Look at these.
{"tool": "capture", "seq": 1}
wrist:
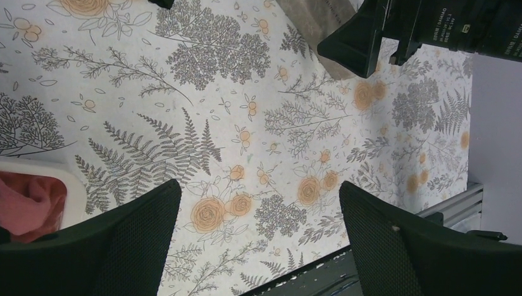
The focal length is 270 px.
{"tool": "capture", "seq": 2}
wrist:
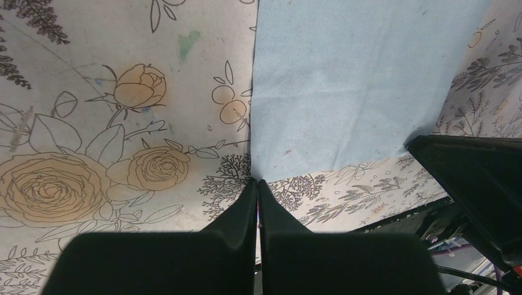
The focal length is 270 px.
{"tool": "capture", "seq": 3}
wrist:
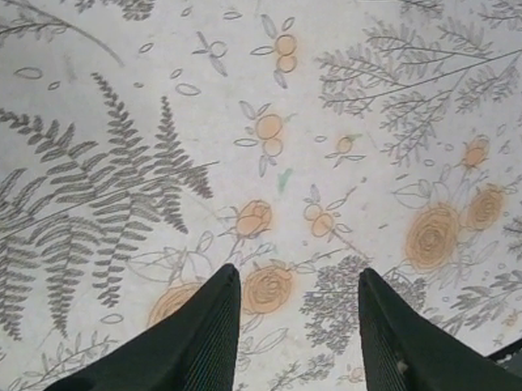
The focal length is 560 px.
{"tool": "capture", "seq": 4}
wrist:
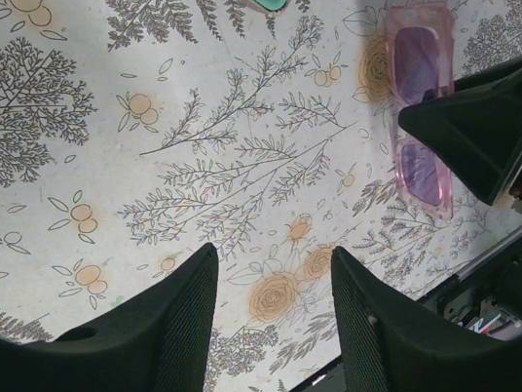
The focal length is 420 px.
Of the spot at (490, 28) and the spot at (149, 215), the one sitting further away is the spot at (490, 28).
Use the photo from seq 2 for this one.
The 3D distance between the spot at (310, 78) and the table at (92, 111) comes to 0.091 m.
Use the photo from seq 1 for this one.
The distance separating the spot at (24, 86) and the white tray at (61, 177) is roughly 0.107 m.
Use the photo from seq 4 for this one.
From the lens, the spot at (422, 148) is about 0.284 m away.
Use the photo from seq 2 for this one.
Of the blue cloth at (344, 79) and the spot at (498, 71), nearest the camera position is the blue cloth at (344, 79).
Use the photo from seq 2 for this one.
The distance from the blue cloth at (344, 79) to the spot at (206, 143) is 0.076 m.
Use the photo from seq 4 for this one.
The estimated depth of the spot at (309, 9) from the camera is 0.225 m.
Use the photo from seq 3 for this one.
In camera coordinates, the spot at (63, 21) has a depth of 0.211 m.
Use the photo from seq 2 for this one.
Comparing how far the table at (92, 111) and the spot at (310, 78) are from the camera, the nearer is the table at (92, 111).
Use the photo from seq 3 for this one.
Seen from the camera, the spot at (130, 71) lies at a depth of 0.226 m.
